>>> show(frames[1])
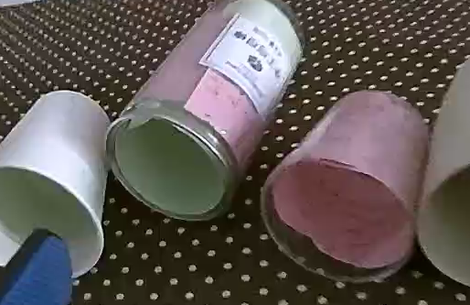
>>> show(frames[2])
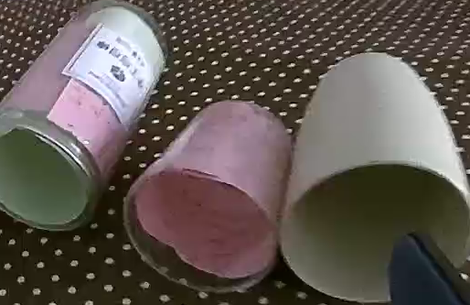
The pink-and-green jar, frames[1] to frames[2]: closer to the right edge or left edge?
Left edge.

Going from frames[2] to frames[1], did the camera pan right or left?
Left.

